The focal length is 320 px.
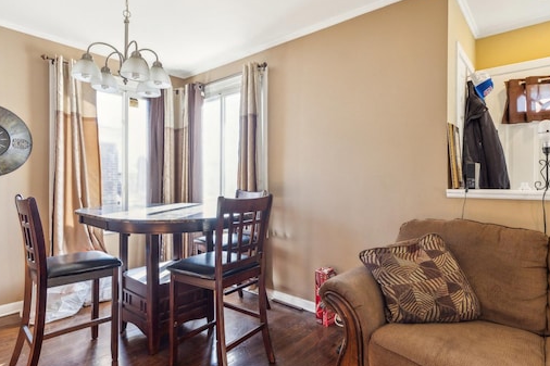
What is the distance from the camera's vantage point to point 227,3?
250 cm

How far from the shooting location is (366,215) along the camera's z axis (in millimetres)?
2531

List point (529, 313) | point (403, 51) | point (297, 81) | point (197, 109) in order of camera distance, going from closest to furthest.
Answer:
point (529, 313) < point (403, 51) < point (297, 81) < point (197, 109)

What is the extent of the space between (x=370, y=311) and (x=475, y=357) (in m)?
0.44

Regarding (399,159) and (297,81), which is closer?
(399,159)

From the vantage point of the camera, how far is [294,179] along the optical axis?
2989mm

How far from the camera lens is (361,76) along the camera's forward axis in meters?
2.57

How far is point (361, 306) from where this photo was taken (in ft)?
4.97

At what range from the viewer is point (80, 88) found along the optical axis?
3.07 meters

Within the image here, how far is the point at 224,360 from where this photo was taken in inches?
67.5

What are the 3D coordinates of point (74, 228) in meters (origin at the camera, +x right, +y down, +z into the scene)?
(-1.91, 0.44, 2.99)

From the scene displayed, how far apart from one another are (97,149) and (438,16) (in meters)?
3.21

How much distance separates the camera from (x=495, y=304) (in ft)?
5.52

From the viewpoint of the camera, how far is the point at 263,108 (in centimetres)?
320

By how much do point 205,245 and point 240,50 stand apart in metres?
2.07

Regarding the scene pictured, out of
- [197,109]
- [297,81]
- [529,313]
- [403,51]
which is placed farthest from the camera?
[197,109]

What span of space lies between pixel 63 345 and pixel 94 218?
0.98m

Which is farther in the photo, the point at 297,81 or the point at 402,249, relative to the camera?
the point at 297,81

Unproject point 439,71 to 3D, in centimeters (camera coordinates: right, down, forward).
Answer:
(112, -76, 221)

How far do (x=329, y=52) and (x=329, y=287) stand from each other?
203 cm

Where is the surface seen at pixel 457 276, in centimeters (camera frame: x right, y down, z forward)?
(96, 49, 169)

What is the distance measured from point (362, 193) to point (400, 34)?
122cm
